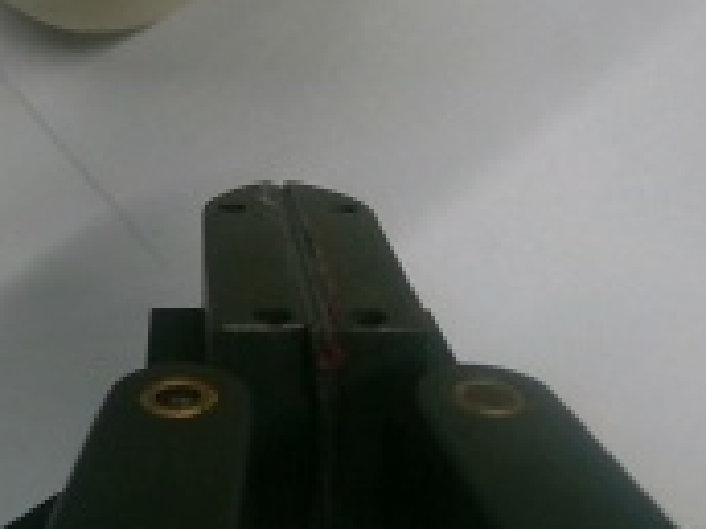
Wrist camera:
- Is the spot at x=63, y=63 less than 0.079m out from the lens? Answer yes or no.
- no
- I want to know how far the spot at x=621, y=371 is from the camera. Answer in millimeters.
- approximately 145mm
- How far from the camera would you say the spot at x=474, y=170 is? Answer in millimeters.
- approximately 146mm
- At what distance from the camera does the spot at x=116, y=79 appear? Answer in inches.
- approximately 5.2in
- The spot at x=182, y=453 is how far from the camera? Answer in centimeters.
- approximately 6.2cm
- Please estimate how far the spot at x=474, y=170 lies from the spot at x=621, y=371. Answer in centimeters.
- approximately 3.9cm
